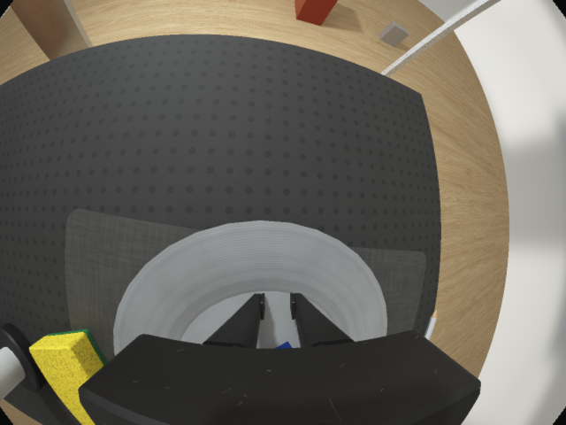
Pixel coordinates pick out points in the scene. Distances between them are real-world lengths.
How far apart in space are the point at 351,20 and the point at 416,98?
1.975 m

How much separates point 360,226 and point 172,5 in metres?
1.891

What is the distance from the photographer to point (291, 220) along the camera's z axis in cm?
17.6

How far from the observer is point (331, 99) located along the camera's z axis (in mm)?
196

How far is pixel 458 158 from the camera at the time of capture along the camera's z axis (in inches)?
63.67

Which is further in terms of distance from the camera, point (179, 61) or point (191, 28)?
point (191, 28)

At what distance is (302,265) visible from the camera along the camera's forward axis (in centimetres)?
16.3

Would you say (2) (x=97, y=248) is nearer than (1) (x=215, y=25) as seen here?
Yes

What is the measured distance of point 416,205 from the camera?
0.224 metres

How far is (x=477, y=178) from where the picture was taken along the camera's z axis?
5.773 ft

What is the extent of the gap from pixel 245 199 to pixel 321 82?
0.148 meters

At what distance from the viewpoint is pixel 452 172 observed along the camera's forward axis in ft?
5.079

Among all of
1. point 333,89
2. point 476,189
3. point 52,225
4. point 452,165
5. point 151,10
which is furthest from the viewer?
point 476,189

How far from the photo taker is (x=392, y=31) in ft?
4.155

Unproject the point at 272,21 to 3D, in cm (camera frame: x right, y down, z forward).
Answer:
(-7.3, -136.2, 109.5)

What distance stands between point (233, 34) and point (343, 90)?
4.421 feet

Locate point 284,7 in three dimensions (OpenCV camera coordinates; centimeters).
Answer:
(1.0, -161.8, 113.4)
